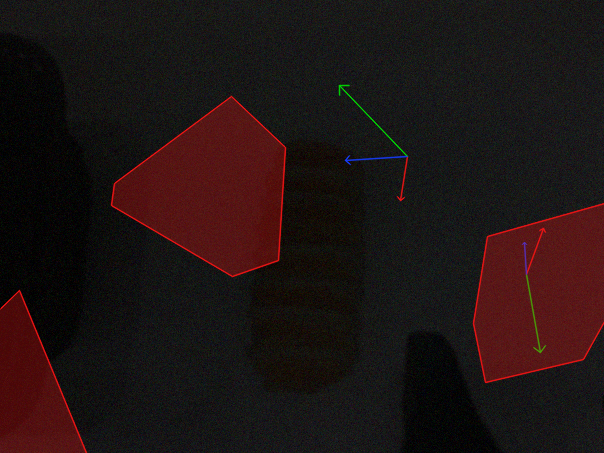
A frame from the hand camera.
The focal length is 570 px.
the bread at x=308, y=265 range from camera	12.2 inches
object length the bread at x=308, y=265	5.6 inches
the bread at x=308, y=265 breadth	2.4 inches
